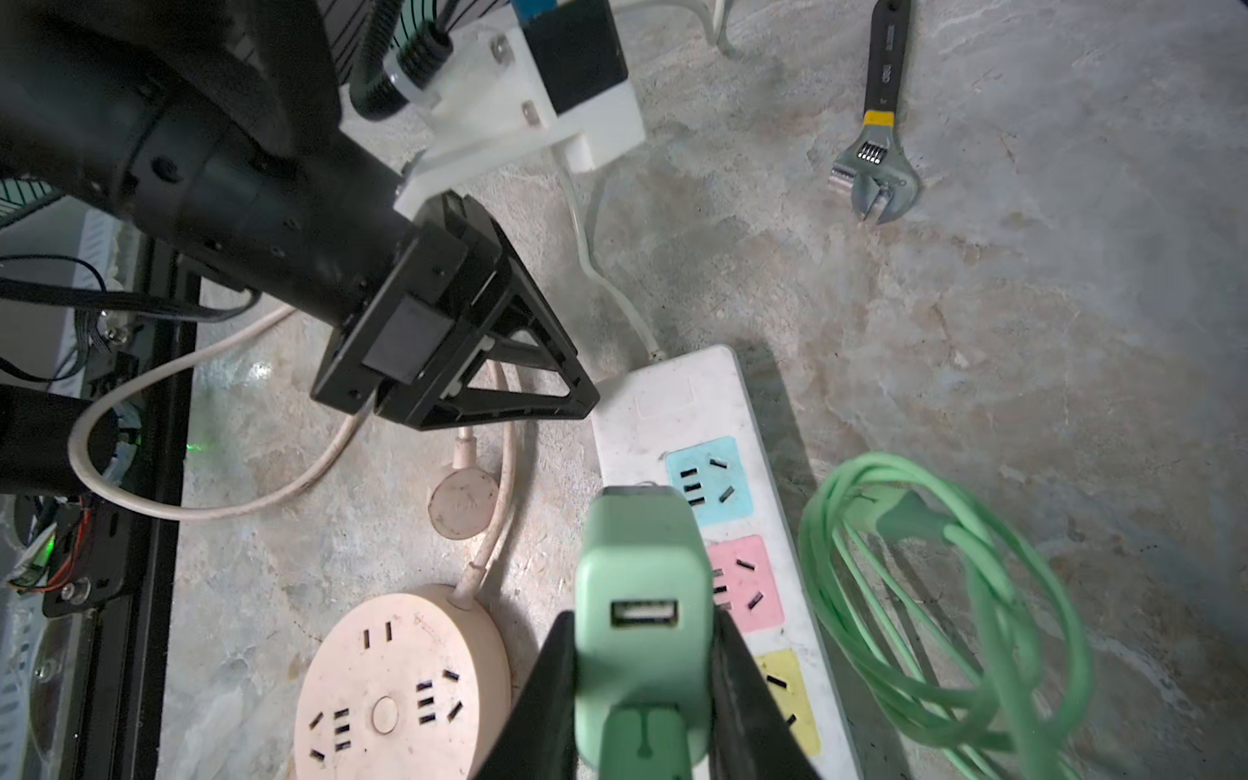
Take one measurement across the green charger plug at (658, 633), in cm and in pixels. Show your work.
Real size ≈ 2.5 cm
Endpoints: (574, 633), (712, 633)
Apparent size = 712 − 574 = 138 px
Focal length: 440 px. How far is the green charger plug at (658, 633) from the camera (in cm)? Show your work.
Distance from the camera = focal length × real size / apparent size = 440 × 2.5 / 138 = 8.0 cm
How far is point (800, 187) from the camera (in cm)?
26.6
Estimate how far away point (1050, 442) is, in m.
0.202
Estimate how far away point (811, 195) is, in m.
0.263
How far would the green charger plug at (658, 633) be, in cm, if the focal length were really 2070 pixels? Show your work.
Distance from the camera = focal length × real size / apparent size = 2070 × 2.5 / 138 = 37.5 cm
